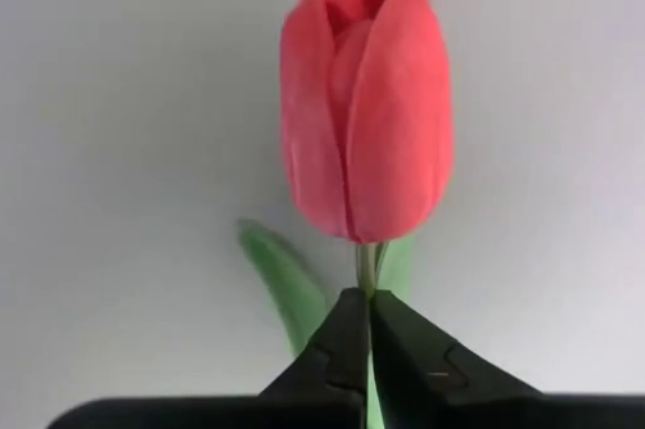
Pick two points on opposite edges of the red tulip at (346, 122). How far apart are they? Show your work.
True size: about 3.7 cm
Opposite edges: (282, 122), (450, 122)
Size in pixels = 450 - 282 = 168 px
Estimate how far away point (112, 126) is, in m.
0.101
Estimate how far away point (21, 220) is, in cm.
10.7
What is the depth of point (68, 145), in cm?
10.1
